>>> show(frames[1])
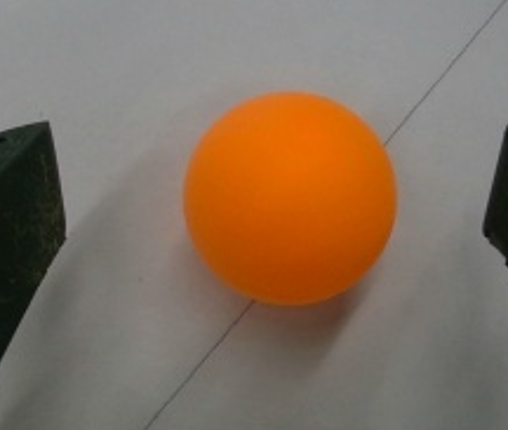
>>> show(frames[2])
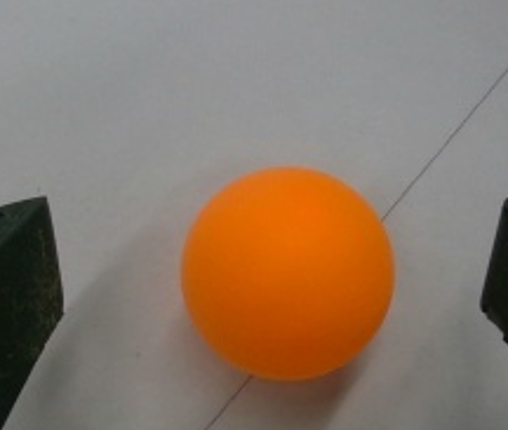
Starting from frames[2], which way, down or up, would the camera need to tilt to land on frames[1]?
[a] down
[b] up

a

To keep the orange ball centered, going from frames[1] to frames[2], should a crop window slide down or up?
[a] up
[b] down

b

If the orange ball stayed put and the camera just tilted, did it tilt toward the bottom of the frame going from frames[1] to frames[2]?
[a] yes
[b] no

b

